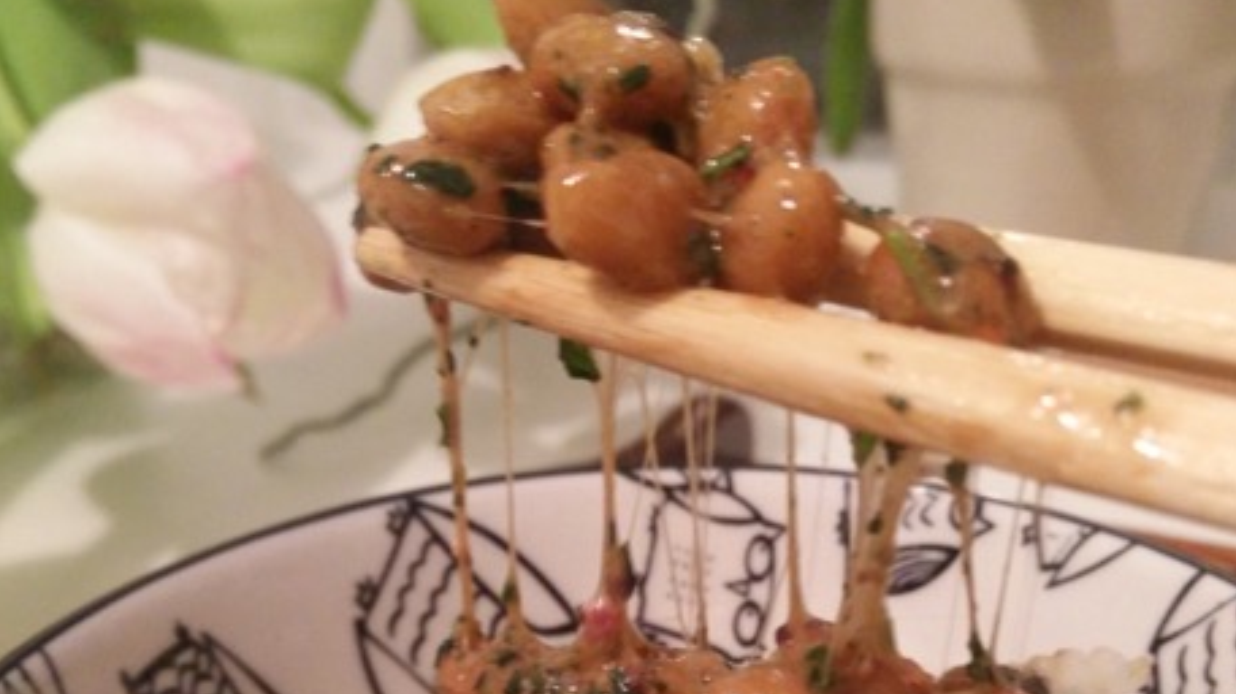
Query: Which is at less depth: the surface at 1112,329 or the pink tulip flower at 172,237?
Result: The surface at 1112,329.
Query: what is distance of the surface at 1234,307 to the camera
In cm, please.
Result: 31.3 centimeters.
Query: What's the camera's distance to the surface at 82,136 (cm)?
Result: 45.8 centimeters.
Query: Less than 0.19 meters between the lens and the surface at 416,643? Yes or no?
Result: No.
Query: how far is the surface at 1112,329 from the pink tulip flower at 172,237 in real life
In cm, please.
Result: 19.6 centimeters.
